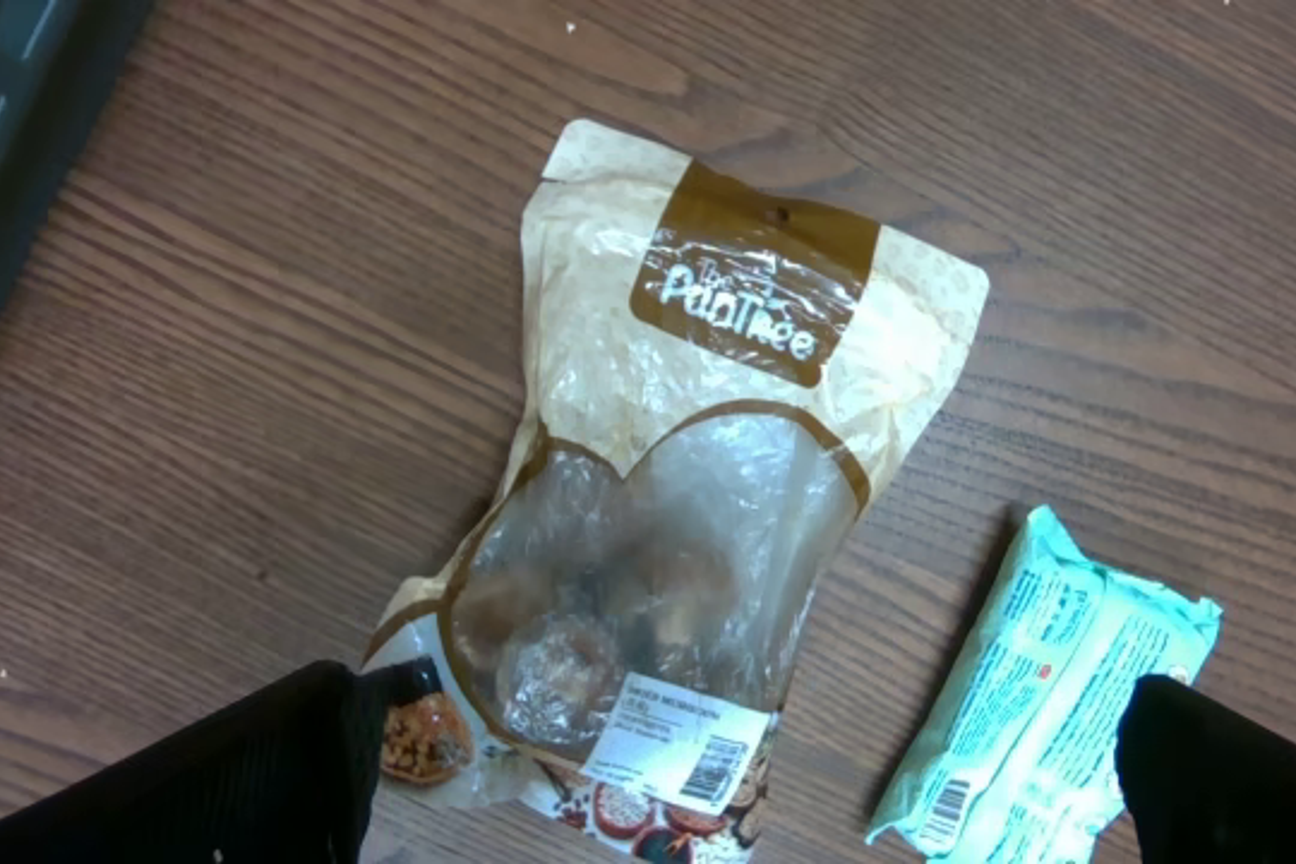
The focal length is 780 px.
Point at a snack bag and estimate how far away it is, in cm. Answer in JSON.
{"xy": [752, 325], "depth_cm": 25.3}
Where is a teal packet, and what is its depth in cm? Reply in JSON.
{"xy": [1004, 795], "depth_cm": 26.3}
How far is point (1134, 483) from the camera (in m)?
0.285
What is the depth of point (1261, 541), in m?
0.289
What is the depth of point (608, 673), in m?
0.228
